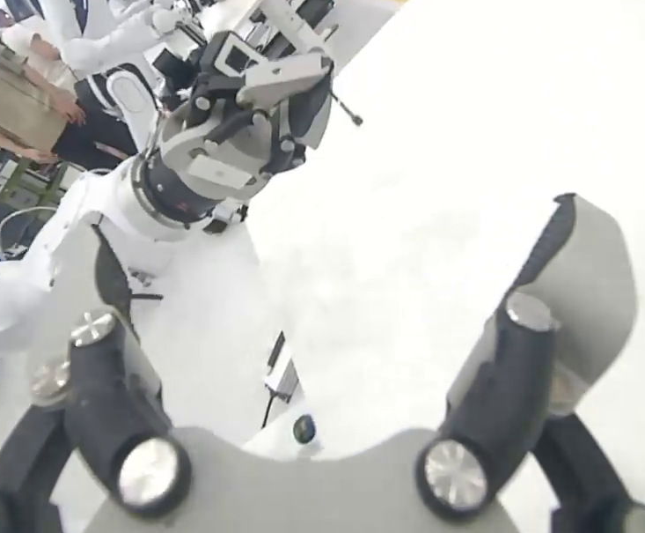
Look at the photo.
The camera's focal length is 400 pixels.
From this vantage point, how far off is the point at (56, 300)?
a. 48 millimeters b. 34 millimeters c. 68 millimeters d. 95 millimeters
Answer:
d. 95 millimeters
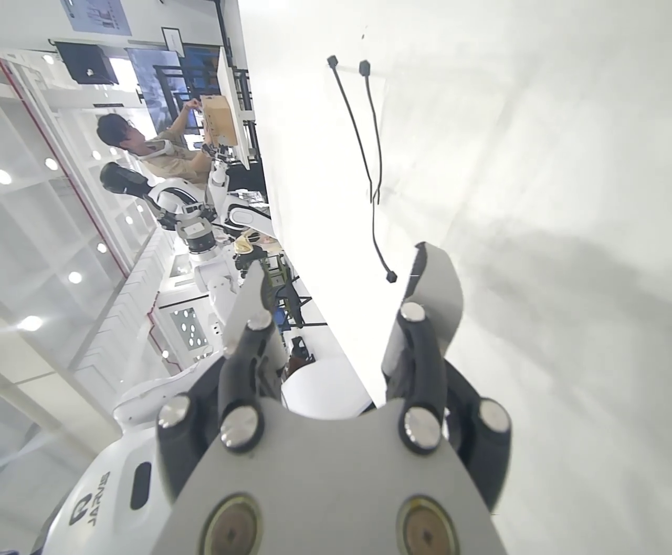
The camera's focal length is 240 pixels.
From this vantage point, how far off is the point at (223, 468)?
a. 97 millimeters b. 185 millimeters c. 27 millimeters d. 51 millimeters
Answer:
d. 51 millimeters
